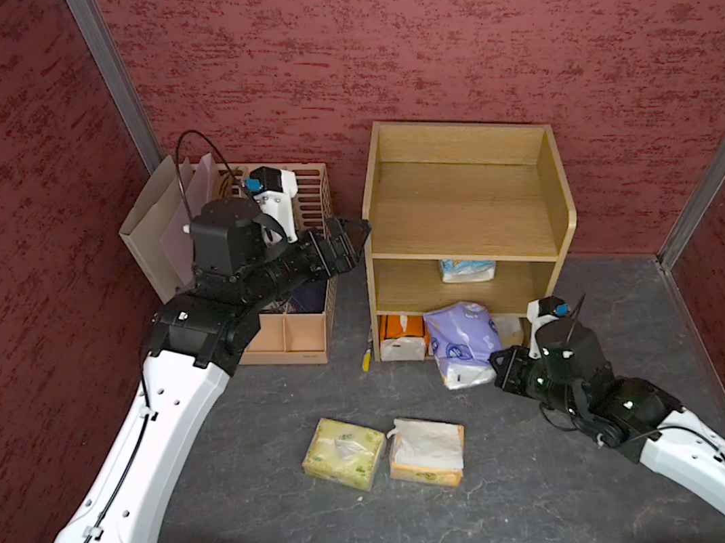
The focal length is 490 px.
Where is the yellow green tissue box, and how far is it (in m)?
(334, 447), 0.856 m
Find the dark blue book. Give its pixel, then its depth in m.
(314, 302), 1.041 m
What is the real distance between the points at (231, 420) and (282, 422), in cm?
10.0
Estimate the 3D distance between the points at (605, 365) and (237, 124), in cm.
83.4
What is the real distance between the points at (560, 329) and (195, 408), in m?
0.41
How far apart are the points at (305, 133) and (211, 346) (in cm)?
67.9
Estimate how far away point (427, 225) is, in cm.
83.5
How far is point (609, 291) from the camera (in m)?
1.17
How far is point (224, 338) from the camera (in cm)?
46.6
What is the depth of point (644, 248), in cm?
125.9
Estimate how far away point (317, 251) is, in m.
0.58
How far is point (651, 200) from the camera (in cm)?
114.6
